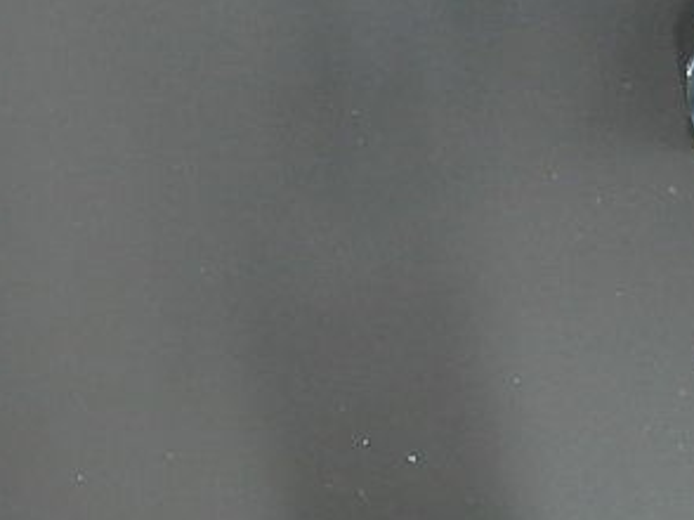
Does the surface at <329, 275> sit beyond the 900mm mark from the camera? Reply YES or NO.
NO.
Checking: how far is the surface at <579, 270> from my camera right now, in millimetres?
416mm.
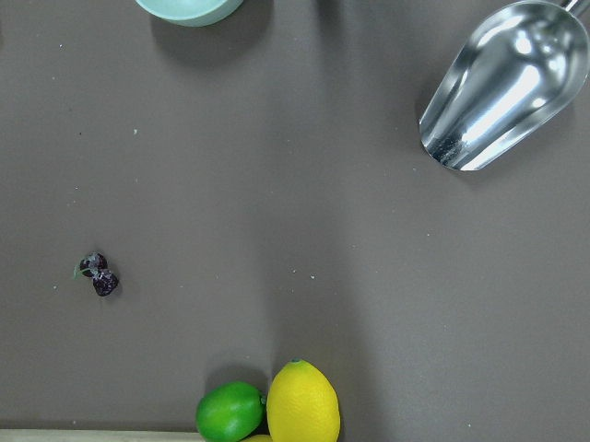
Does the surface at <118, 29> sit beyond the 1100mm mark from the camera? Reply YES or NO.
NO.
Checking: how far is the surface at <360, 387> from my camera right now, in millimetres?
415mm.
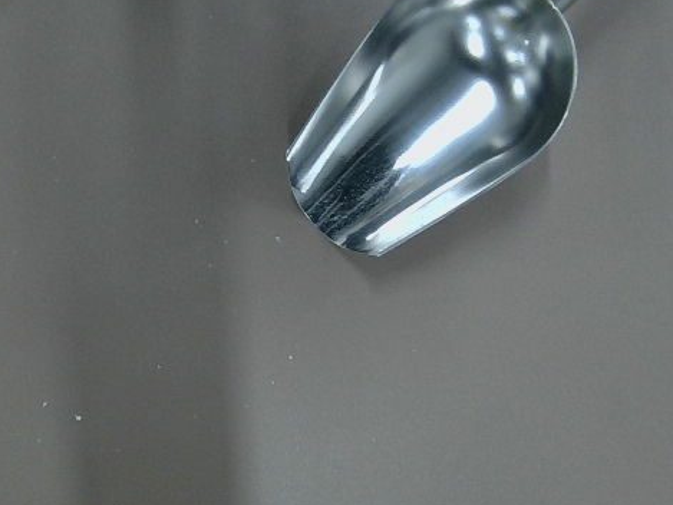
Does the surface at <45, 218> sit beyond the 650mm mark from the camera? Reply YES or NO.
NO.
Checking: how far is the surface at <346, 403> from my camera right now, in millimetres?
348mm.
